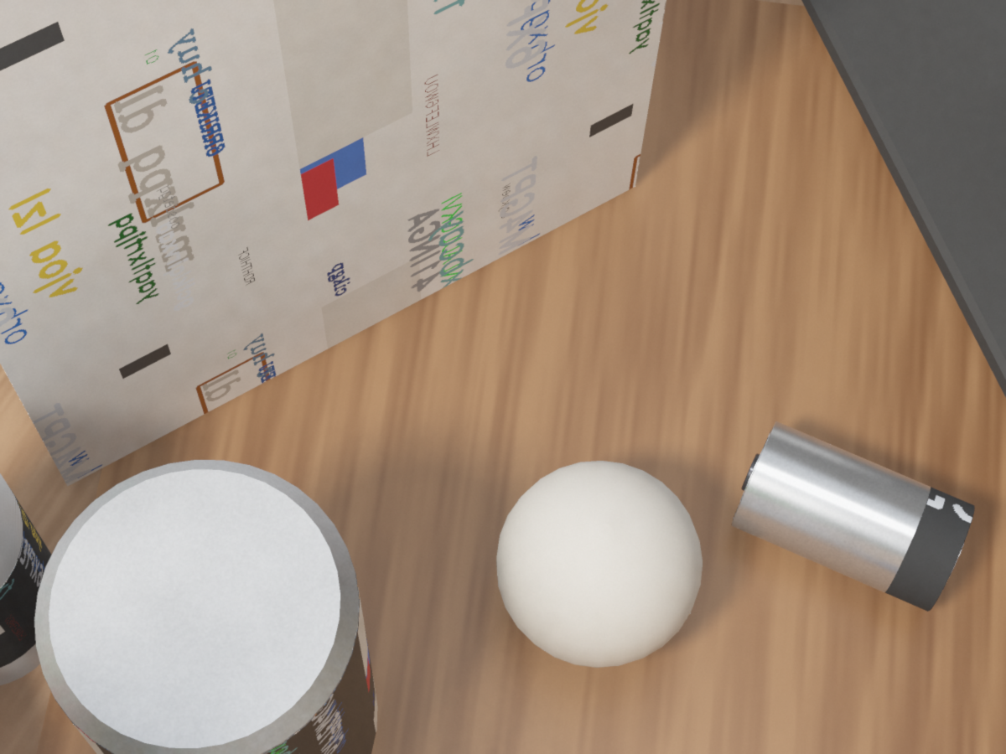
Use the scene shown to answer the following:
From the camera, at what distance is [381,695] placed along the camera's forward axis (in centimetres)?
53.0

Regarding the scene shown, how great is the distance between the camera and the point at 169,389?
537mm

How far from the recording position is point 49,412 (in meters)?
0.508

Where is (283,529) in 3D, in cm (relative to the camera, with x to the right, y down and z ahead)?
(-5.1, 3.5, 43.3)

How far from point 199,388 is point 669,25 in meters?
0.203

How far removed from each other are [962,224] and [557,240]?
126mm

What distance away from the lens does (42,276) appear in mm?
449

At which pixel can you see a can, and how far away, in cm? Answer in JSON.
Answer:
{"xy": [207, 619], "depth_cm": 42.4}

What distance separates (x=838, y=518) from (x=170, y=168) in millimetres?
209

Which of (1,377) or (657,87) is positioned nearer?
(1,377)

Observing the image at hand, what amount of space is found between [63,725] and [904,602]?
243 millimetres

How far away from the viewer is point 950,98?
60.3 centimetres

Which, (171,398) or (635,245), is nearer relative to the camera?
(171,398)

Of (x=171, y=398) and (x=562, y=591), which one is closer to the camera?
(x=562, y=591)

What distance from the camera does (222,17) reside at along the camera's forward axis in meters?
0.403

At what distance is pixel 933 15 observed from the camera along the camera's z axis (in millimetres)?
616

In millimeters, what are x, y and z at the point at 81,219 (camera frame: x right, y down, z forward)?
(-99, -37, 438)

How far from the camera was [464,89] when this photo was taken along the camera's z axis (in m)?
0.486
